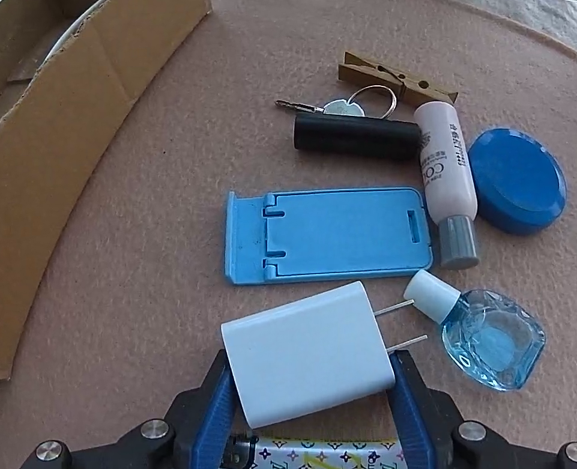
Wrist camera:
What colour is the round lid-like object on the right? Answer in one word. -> Blue
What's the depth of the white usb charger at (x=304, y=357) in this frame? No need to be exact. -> 10 centimetres.
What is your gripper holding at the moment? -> My gripper is holding a white plug-in charger with two metal prongs.
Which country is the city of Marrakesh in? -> Morocco
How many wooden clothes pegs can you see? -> There is one wooden clothes peg.
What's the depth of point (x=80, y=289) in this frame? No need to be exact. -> 14 centimetres.
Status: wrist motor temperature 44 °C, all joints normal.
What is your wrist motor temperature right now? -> 44 °C
